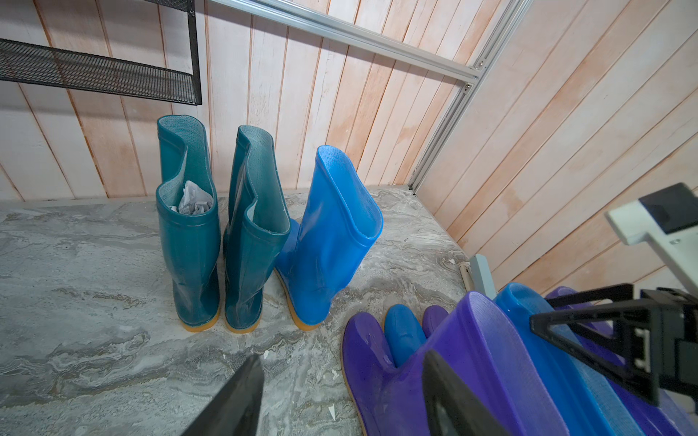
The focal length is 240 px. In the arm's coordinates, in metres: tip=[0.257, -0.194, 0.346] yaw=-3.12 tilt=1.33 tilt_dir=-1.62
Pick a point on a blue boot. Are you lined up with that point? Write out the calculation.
Blue boot: pixel (332, 234)
Where the gripper would land if it went straight down: below the image
Offset right in the image ~ 0.018 m
Offset up in the image ~ 0.181 m
Image right, in the arm's axes = (cos(yaw), sin(yaw)) = (cos(-3.12), sin(-3.12)) = (-1.000, -0.022)
Image up, in the arm's axes = (-sin(yaw), cos(yaw)) = (0.022, -1.000)
Move = offset right * image right + offset up * image up = 0.018 * (-1.000, -0.022) + 0.181 * (0.022, -1.000) = (-0.014, -0.181) m
Goal = tip + move = (0.257, -0.194) + (-0.014, -0.181) = (0.243, -0.375) m
Distance to move = sqrt((-0.014)**2 + (-0.181)**2) = 0.182 m
Lined up (within 0.02 m)? 0.182 >= 0.02, so no
